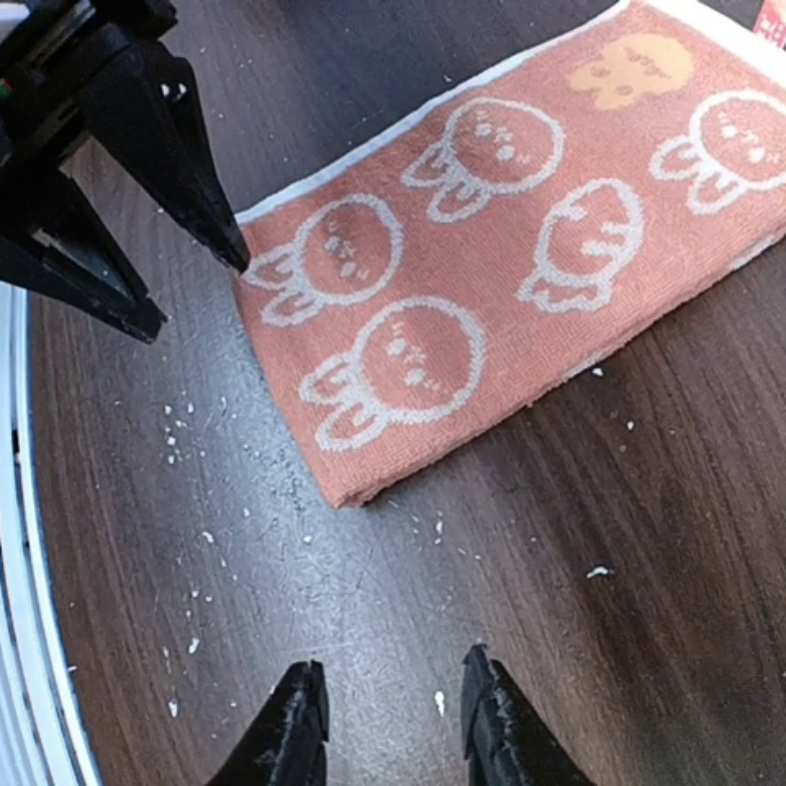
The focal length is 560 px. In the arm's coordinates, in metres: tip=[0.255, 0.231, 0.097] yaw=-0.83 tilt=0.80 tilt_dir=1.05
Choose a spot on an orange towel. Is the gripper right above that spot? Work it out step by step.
Orange towel: at (478, 254)
Going straight down, the gripper lands at: (474, 636)
Error right in the picture ≈ 0.013 m
Error up in the picture ≈ 0.130 m
Picture right, in the arm's axes = (cos(yaw), sin(yaw)) = (cos(-0.83), sin(-0.83)) = (0.675, -0.738)
Picture up, in the arm's axes = (-sin(yaw), cos(yaw)) = (0.738, 0.675)
Move = error right × picture right + error up × picture up = 0.013 × (0.675, -0.738) + 0.130 × (0.738, 0.675) = (0.105, 0.078) m
New position = tip + move = (0.255, 0.231) + (0.105, 0.078) = (0.360, 0.309) m
Length of the move = √(0.105² + 0.078²) = 0.131 m
Lined up (within 0.02 m)? 0.131 ≥ 0.02, so no
